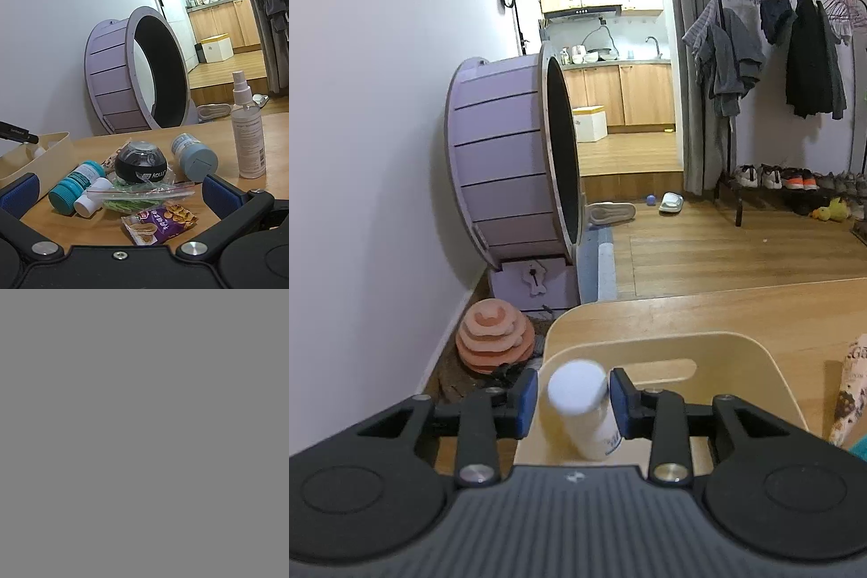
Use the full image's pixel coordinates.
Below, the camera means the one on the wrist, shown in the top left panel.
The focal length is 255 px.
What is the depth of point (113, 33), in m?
1.294
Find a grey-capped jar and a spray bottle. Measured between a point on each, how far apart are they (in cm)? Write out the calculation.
Grey-capped jar: pixel (195, 157), depth ~ 31.8 cm
Spray bottle: pixel (246, 127), depth ~ 27.4 cm
Difference in the image plane ~ 6.6 cm
Depth difference = 31.8 - 27.4 = 4.4 cm
Total distance = sqrt(difference in the image plane**2 + depth difference**2) = sqrt(6.6**2 + 4.4**2) = 7.9 cm
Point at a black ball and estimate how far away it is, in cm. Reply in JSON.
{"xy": [140, 163], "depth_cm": 31.5}
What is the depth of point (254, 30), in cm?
294.6
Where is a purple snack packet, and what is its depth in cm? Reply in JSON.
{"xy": [159, 224], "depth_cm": 25.6}
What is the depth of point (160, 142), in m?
0.498
